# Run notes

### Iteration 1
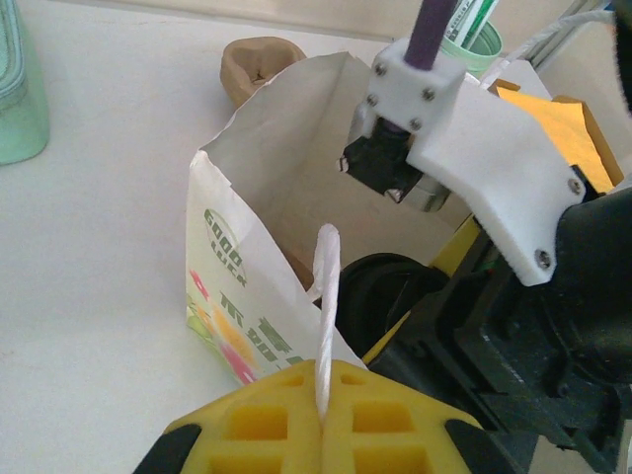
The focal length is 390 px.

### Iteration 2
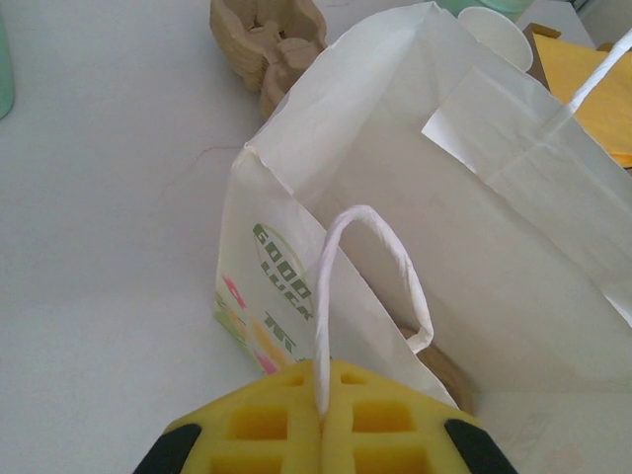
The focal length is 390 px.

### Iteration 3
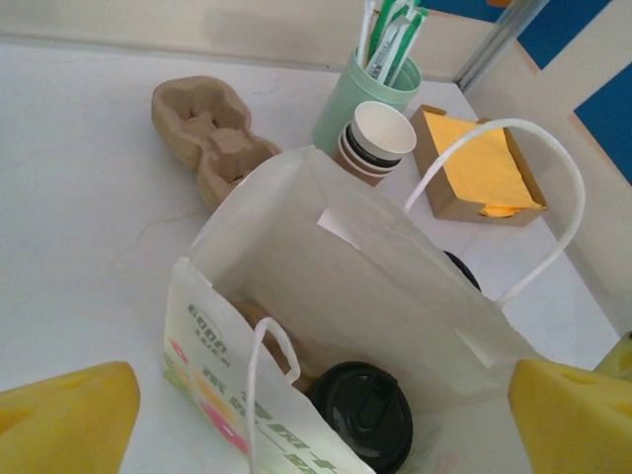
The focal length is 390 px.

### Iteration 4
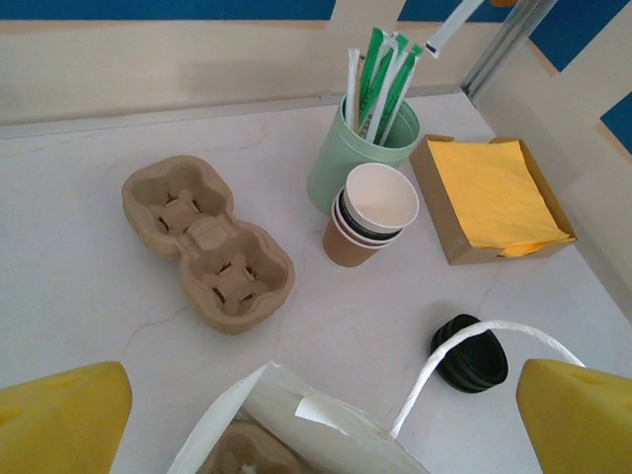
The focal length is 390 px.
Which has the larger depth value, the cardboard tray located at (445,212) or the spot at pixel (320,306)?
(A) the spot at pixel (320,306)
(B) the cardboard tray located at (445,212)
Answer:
B
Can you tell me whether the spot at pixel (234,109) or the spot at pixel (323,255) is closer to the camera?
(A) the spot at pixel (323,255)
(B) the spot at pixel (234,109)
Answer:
A
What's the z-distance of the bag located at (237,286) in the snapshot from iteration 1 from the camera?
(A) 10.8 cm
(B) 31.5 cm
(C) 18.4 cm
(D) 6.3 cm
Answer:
C
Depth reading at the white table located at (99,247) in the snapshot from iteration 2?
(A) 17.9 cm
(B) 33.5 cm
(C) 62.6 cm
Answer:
B
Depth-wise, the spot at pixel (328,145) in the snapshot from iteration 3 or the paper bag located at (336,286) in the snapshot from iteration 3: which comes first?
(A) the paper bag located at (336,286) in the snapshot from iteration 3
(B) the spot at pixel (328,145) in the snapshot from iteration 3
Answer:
A
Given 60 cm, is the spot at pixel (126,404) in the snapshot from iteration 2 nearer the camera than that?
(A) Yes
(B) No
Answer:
A
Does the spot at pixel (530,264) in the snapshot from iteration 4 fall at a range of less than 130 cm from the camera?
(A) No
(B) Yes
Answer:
B
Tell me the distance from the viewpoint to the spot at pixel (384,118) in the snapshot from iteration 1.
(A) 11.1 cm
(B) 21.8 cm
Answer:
A
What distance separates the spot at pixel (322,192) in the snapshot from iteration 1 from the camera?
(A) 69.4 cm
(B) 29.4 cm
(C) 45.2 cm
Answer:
B
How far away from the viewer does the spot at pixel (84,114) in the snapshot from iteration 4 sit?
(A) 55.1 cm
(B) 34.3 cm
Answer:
A
